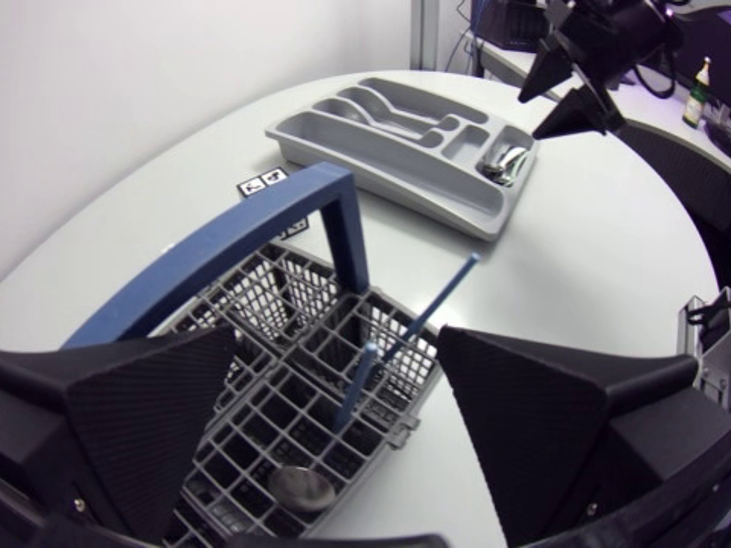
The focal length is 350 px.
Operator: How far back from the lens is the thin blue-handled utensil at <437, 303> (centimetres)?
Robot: 16.8 cm
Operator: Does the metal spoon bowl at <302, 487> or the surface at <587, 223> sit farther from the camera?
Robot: the surface at <587, 223>
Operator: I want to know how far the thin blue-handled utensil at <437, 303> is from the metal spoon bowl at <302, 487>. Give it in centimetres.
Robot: 10.6 cm
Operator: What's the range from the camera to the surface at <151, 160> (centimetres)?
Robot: 56.3 cm
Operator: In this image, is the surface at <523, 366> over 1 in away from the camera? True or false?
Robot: true
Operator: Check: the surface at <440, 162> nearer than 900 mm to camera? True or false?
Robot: true
